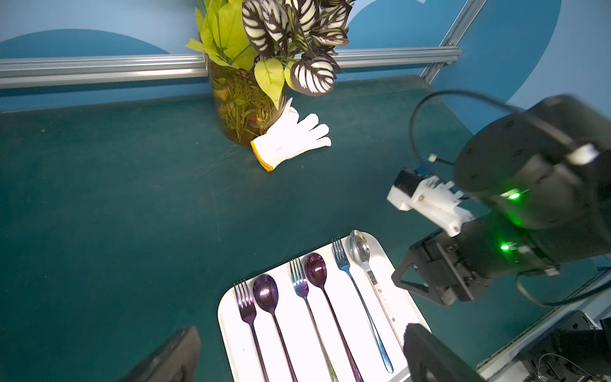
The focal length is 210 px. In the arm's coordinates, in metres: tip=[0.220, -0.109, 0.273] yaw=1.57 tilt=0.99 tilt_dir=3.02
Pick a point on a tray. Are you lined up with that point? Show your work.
Tray: at (300, 338)
Where the gripper would land, going straight down: (268, 332)
Gap right in the picture ≈ 0.048 m
Gap up in the picture ≈ -0.008 m
Picture right, in the arm's axes = (cos(yaw), sin(yaw)) = (cos(1.57), sin(1.57)) = (0.001, 1.000)
Picture up, in the arm's axes = (-sin(yaw), cos(yaw)) = (-1.000, 0.001)
Move = gap right × picture right + gap up × picture up = 0.048 × (0.001, 1.000) + (-0.008) × (-1.000, 0.001) = (0.008, 0.048) m
Target = tip + move = (0.220, -0.109) + (0.008, 0.048) = (0.228, -0.061) m
Distance to move = √(0.008² + 0.048²) = 0.049 m
Lined up (within 0.02 m)? 0.049 ≥ 0.02, so no
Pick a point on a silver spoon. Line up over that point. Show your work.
Silver spoon: at (357, 242)
Where the gripper would land, going straight down: (268, 332)
Gap right in the picture ≈ 0.151 m
Gap up in the picture ≈ 0.135 m
Picture right, in the arm's axes = (cos(yaw), sin(yaw)) = (cos(1.57), sin(1.57)) = (0.001, 1.000)
Picture up, in the arm's axes = (-sin(yaw), cos(yaw)) = (-1.000, 0.001)
Move = gap right × picture right + gap up × picture up = 0.151 × (0.001, 1.000) + 0.135 × (-1.000, 0.001) = (-0.135, 0.151) m
Target = tip + move = (0.220, -0.109) + (-0.135, 0.151) = (0.085, 0.042) m
Distance to move = √((-0.135)² + 0.151²) = 0.203 m
Lined up before the move (within 0.02 m)? 0.203 ≥ 0.02, so no
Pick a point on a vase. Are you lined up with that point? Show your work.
Vase: at (247, 112)
Where the gripper would land, going straight down: (268, 332)
Gap right in the picture ≈ -0.070 m
Gap up in the picture ≈ 0.338 m
Picture right, in the arm's axes = (cos(yaw), sin(yaw)) = (cos(1.57), sin(1.57)) = (0.001, 1.000)
Picture up, in the arm's axes = (-sin(yaw), cos(yaw)) = (-1.000, 0.001)
Move = gap right × picture right + gap up × picture up = -0.070 × (0.001, 1.000) + 0.338 × (-1.000, 0.001) = (-0.338, -0.070) m
Target = tip + move = (0.220, -0.109) + (-0.338, -0.070) = (-0.118, -0.179) m
Distance to move = √((-0.338)² + (-0.070)²) = 0.345 m
Lined up (within 0.02 m)? 0.345 ≥ 0.02, so no
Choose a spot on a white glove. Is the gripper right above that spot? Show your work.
White glove: at (289, 138)
Where the gripper would land, going straight down: (268, 332)
Gap right in the picture ≈ 0.019 m
Gap up in the picture ≈ 0.346 m
Picture right, in the arm's axes = (cos(yaw), sin(yaw)) = (cos(1.57), sin(1.57)) = (0.001, 1.000)
Picture up, in the arm's axes = (-sin(yaw), cos(yaw)) = (-1.000, 0.001)
Move = gap right × picture right + gap up × picture up = 0.019 × (0.001, 1.000) + 0.346 × (-1.000, 0.001) = (-0.346, 0.019) m
Target = tip + move = (0.220, -0.109) + (-0.346, 0.019) = (-0.126, -0.090) m
Distance to move = √((-0.346)² + 0.019²) = 0.347 m
Lined up (within 0.02 m)? 0.347 ≥ 0.02, so no
